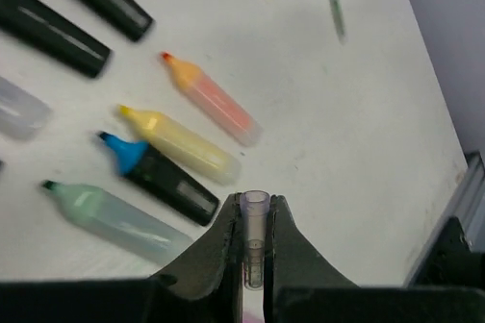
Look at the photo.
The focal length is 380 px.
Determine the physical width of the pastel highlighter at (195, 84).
roughly 21 mm
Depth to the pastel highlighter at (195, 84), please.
roughly 285 mm
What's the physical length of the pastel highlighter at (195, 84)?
roughly 104 mm
